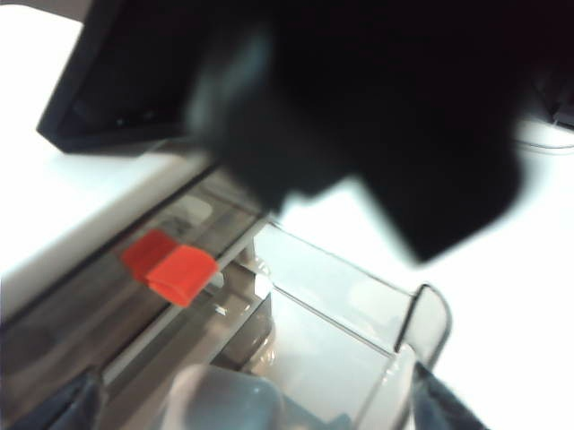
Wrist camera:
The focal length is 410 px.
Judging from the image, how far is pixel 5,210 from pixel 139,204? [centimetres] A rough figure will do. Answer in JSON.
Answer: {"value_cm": 3}
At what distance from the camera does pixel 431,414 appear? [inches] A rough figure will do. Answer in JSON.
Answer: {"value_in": 3}
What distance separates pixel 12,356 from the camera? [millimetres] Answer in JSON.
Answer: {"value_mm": 106}
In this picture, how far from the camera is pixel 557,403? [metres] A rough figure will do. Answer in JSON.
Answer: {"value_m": 0.22}
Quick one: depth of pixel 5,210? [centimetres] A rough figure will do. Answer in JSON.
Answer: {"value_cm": 9}
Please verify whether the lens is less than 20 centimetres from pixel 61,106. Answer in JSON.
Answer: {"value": true}
